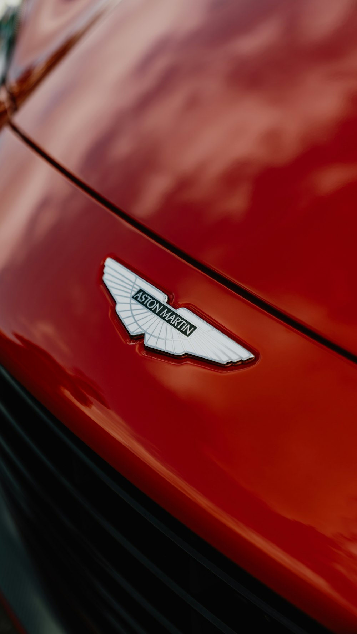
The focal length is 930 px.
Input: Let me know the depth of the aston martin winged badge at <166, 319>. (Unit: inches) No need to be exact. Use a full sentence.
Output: The depth of the aston martin winged badge at <166, 319> is 25 inches.
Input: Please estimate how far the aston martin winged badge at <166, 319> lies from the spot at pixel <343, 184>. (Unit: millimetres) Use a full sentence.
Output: From the aston martin winged badge at <166, 319> to the spot at pixel <343, 184> it is 153 millimetres.
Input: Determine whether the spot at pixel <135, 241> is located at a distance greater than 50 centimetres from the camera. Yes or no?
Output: Yes
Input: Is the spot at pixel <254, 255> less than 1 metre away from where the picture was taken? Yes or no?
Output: Yes
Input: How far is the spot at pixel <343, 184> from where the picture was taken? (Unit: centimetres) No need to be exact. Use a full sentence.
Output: The spot at pixel <343, 184> has a depth from the camera of 64 centimetres.
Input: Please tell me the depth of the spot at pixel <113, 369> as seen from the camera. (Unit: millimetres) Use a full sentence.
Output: The z-distance from the camera to the spot at pixel <113, 369> is 624 millimetres.
